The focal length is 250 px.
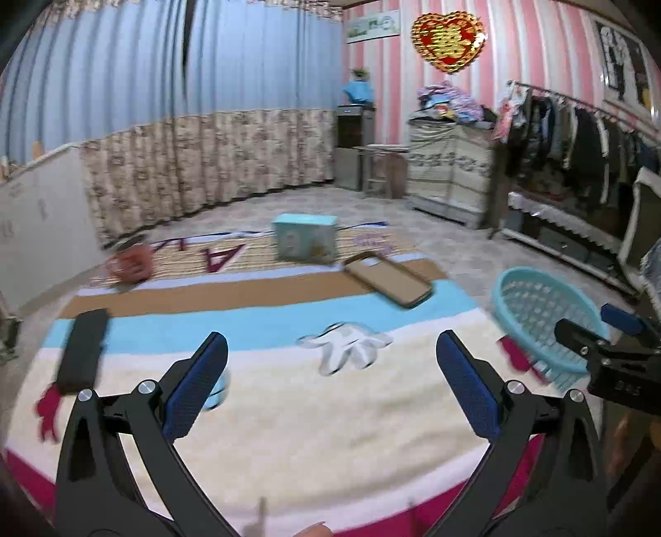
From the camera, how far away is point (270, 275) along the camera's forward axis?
0.406 m

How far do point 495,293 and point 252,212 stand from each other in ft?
7.091

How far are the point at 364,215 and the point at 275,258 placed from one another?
174.0 cm

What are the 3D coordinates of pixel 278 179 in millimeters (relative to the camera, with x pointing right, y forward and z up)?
(-578, 2730, 942)

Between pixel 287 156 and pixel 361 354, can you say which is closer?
pixel 361 354

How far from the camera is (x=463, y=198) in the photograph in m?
1.893

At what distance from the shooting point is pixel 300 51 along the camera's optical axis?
212.3 cm

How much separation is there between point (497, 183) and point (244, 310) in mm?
2301

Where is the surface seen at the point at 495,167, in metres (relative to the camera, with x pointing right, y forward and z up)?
(1.382, 1.701, 0.801)

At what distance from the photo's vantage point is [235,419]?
18.6 centimetres

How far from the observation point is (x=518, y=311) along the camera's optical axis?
16.07 inches

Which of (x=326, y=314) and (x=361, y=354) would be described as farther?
(x=326, y=314)

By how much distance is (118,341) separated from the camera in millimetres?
245

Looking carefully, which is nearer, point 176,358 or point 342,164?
point 176,358

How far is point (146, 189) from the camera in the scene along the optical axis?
175.0 cm

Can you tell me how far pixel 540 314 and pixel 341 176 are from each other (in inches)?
112.84

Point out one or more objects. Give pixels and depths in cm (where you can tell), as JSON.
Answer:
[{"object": "basket", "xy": [536, 309], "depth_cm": 38.7}, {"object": "blurred red cup", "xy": [130, 262], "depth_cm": 34.2}, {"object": "black flat box", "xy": [83, 350]}, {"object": "striped blanket", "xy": [289, 417], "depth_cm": 19.4}, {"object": "teal carton", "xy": [305, 242], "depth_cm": 43.9}, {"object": "white cabinet", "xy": [41, 215]}]

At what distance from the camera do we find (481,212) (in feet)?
6.081
